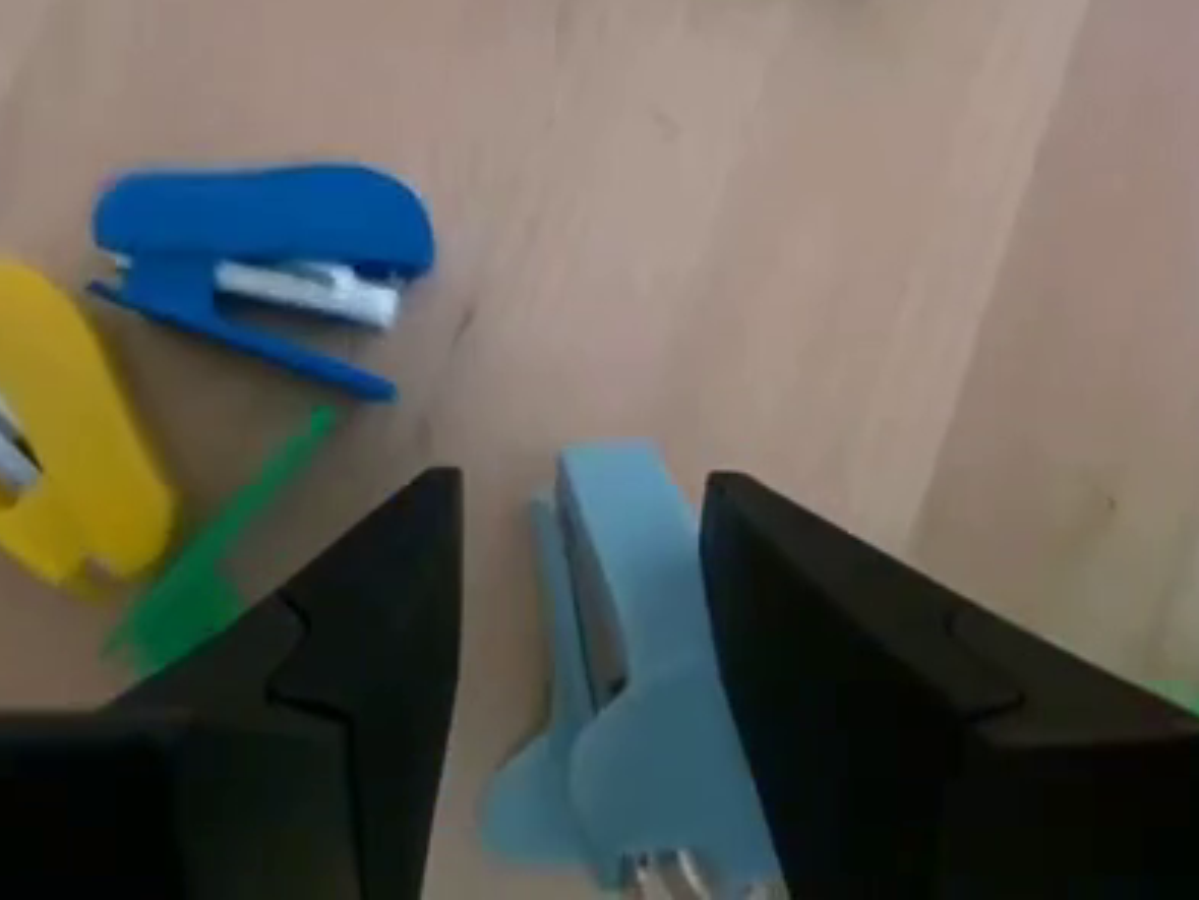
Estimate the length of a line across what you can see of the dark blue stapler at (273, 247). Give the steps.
True size ≈ 3.4 cm
Endpoints: (114, 186), (399, 296)
Size in the image = √((399 − 114)² + (296 − 186)²) = 305 px
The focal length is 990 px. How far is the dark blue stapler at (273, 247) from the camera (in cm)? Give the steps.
Depth = focal length × true size / size in the image = 990 × 3.4 / 305 = 11.0 cm
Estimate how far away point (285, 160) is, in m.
0.131
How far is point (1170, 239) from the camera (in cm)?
16.3
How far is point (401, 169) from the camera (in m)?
0.135
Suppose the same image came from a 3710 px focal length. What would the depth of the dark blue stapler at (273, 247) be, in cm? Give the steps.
Depth = focal length × true size / size in the image = 3710 × 3.4 / 305 = 41.4 cm
